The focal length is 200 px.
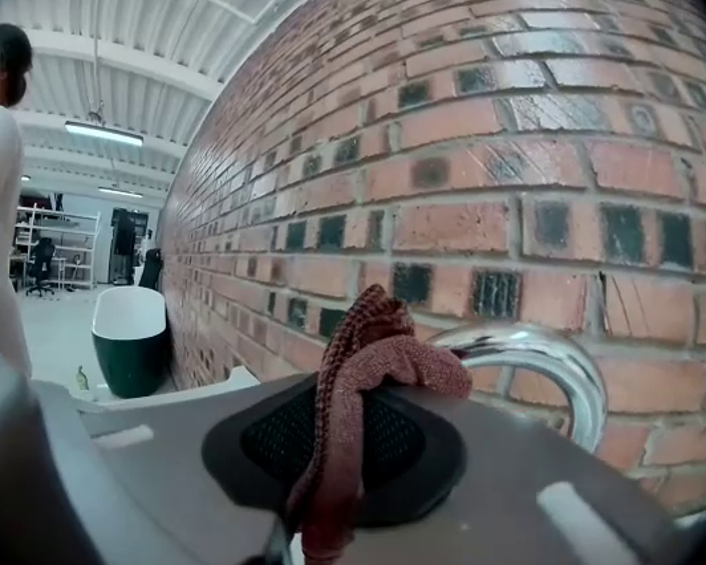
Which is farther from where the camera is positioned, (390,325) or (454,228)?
(454,228)

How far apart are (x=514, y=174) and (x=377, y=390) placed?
20.8cm

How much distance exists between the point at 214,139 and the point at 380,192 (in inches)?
46.05

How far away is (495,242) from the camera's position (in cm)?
15.5

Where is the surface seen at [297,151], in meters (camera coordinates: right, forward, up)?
(-0.101, 0.324, 0.243)

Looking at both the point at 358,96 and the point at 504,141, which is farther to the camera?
the point at 358,96

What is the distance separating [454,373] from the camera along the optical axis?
0.095 metres

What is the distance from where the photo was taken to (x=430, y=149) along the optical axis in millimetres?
187

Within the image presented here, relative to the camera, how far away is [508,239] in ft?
0.488

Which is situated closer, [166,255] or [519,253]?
[519,253]

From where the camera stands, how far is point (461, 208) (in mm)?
173

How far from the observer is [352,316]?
93 millimetres

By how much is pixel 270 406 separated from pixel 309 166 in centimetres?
33.9

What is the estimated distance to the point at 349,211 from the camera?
249mm

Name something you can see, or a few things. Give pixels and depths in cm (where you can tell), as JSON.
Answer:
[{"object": "faucet", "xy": [556, 354]}, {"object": "dark red cloth", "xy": [364, 364], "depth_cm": 8.5}]

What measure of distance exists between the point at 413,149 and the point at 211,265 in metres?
0.662

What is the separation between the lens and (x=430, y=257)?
0.625 feet

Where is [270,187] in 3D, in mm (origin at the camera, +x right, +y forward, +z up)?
(-171, 371, 197)
